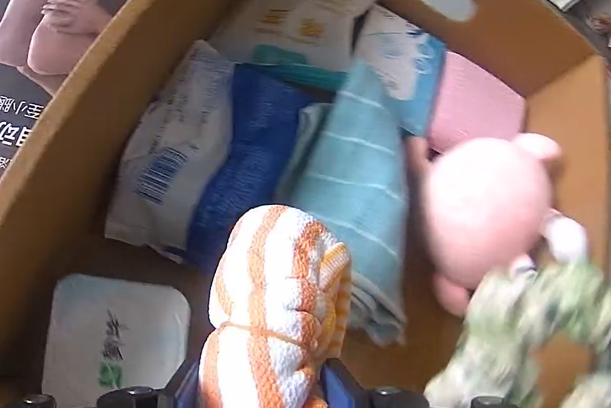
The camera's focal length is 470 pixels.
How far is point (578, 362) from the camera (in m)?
0.20
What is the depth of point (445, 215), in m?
0.27
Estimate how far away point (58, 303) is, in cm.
19.5
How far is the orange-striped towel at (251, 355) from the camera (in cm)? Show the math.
Actual span ≈ 3.3 cm
Opposite edges: (204, 346), (318, 369)
Span in pixels = sqrt((318 - 204)^2 + (369 - 346)^2) = 116 px
Distance = focal length * actual span / span in pixels = 470 * 3.3 / 116 = 13.4 cm
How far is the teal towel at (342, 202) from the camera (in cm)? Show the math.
Actual span ≈ 7.0 cm
Opposite edges: (288, 202), (407, 202)
Span in pixels = 407 - 288 = 119 px
Distance = focal length * actual span / span in pixels = 470 * 7.0 / 119 = 27.6 cm
